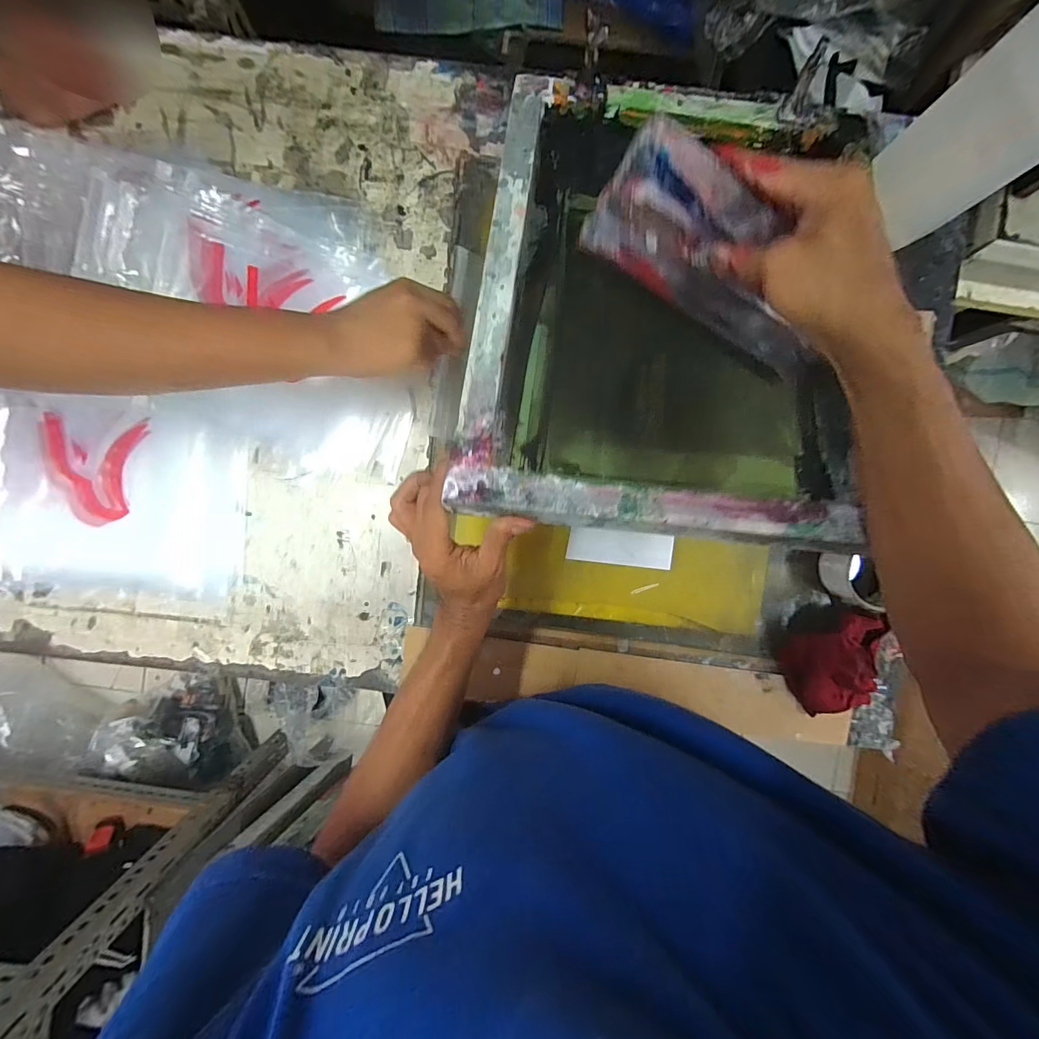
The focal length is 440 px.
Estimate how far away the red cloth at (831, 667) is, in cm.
49.4
